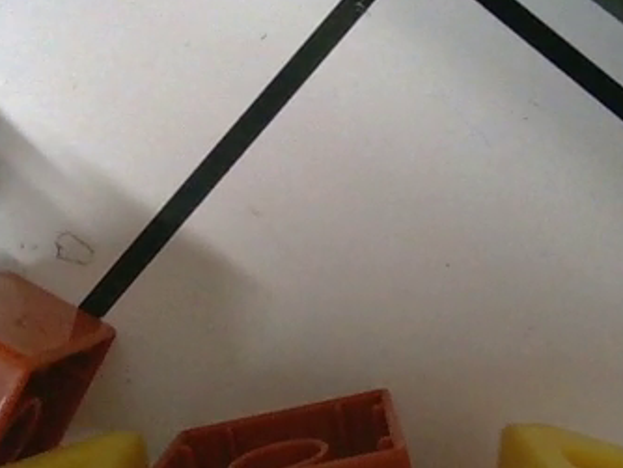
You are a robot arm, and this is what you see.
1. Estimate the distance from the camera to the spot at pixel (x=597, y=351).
10.8 cm
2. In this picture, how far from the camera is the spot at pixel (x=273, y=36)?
11.0 cm
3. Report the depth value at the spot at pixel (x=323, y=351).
11.0 cm
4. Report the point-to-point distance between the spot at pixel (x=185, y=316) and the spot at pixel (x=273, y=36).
4.4 cm
